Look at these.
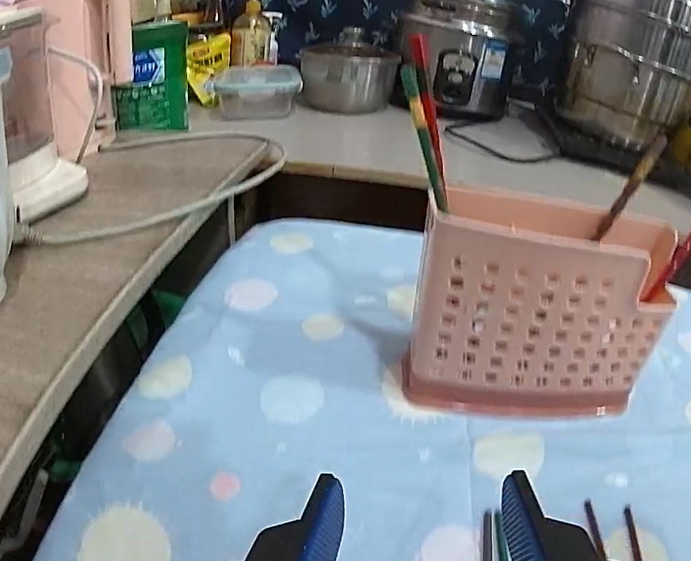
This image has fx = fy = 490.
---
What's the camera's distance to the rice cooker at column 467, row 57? approx. 79.9 centimetres
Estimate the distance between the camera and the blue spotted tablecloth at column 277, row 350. approx. 38.3 centimetres
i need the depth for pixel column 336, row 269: approx. 48.6 centimetres
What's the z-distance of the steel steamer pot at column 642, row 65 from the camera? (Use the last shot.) approx. 64.3 centimetres
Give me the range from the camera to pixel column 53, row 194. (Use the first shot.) approx. 43.3 centimetres
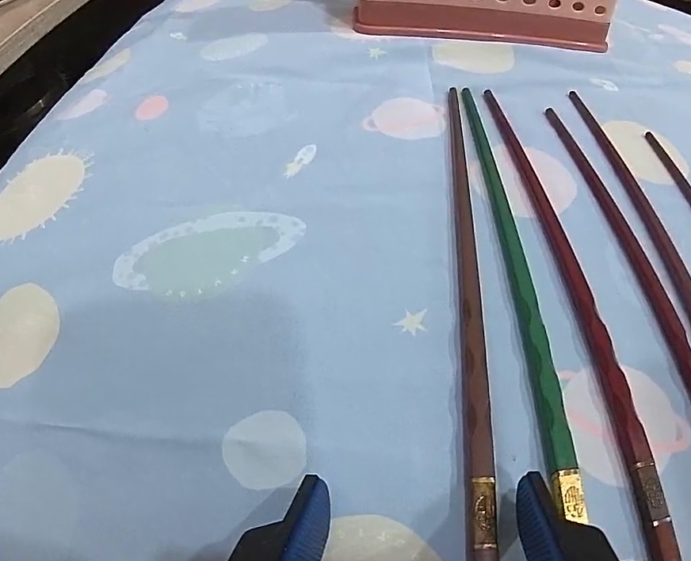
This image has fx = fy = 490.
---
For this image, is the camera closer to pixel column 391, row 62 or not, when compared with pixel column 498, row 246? no
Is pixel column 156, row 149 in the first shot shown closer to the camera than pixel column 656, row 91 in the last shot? no
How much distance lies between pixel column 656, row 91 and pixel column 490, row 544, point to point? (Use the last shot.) approx. 29.9 centimetres
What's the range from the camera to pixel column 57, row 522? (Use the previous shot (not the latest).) approx. 24.5 centimetres
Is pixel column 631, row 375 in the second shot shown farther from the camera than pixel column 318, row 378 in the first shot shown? no
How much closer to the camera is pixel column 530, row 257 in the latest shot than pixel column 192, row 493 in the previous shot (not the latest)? 10.3 centimetres
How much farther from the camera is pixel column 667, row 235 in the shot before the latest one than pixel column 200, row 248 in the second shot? 12.5 centimetres
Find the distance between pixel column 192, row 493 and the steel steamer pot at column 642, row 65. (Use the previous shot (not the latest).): approx. 84.5 centimetres
